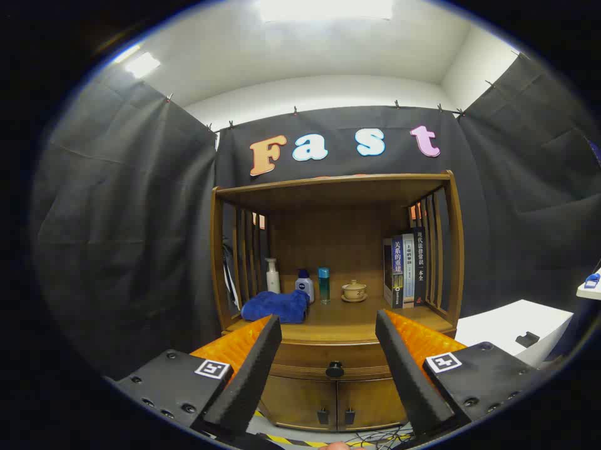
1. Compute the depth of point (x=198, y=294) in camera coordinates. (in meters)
1.155 meters
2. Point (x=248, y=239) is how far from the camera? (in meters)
0.681 meters
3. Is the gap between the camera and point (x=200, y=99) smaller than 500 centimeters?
yep
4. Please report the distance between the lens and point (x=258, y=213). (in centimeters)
78.1 centimeters
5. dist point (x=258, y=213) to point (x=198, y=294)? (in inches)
33.4 inches
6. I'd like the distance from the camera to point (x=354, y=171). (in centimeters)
138.9 centimeters
